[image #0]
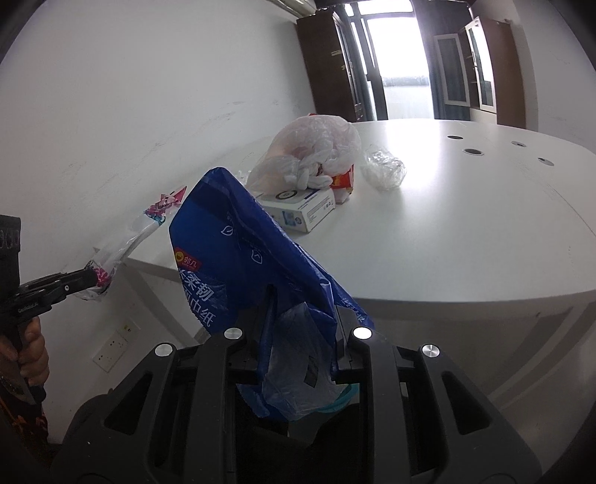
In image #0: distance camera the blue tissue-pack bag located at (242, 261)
11.3 cm
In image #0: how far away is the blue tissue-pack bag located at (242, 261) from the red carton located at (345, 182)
26.9 cm
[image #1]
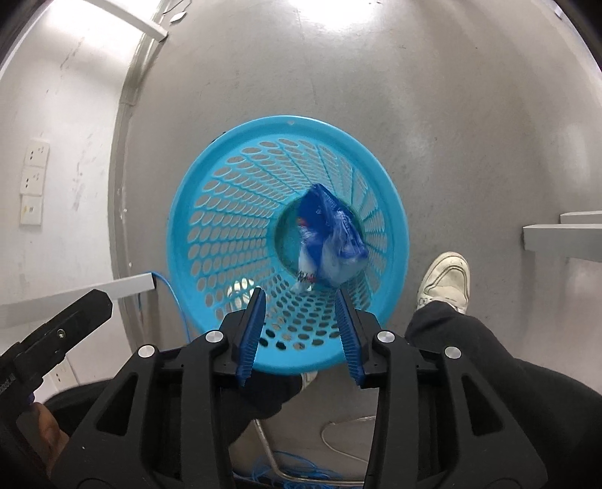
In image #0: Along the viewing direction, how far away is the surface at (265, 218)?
10.8 cm
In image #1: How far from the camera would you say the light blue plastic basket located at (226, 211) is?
32.8 cm
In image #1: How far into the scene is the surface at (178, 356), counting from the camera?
6.6 cm
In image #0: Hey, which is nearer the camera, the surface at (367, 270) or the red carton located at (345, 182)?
The surface at (367, 270)
